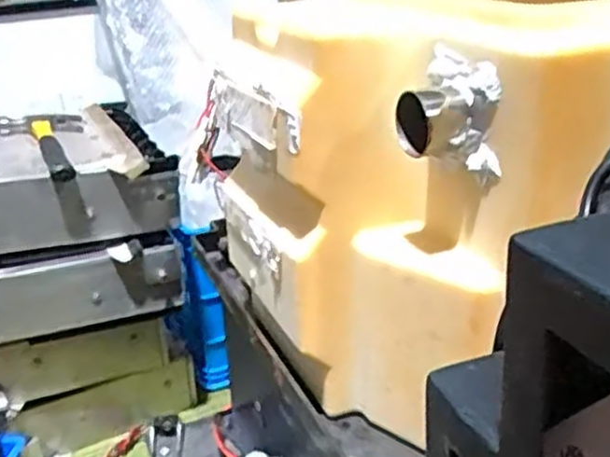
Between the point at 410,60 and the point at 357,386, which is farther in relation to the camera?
the point at 357,386

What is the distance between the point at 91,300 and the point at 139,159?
17.8 centimetres

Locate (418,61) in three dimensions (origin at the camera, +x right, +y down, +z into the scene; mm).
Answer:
(55, -81, 361)

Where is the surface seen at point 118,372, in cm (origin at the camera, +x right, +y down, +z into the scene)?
(-24.6, 19.0, 98.3)

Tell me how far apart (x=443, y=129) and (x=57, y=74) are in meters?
1.54

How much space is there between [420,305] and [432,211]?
0.169 ft

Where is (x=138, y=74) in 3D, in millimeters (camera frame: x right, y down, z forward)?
(-353, -329, 1587)

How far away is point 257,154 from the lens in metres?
0.41

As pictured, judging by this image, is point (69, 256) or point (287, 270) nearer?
point (287, 270)

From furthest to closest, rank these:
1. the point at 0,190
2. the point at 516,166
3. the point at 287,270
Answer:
the point at 0,190
the point at 287,270
the point at 516,166

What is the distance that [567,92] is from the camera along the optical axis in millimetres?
302

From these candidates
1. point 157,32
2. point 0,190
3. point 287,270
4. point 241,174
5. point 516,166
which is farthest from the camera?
point 157,32

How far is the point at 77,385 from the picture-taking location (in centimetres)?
97.3

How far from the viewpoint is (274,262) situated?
42.6 centimetres

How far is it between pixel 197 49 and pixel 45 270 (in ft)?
2.85

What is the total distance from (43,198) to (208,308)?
296 millimetres

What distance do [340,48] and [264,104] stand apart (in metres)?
0.05

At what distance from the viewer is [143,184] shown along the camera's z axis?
0.86m

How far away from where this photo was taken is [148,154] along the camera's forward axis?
873mm

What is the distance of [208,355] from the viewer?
42.06 inches

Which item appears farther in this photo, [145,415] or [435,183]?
[145,415]

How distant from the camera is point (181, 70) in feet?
5.20

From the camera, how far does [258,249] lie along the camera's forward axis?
1.480 ft
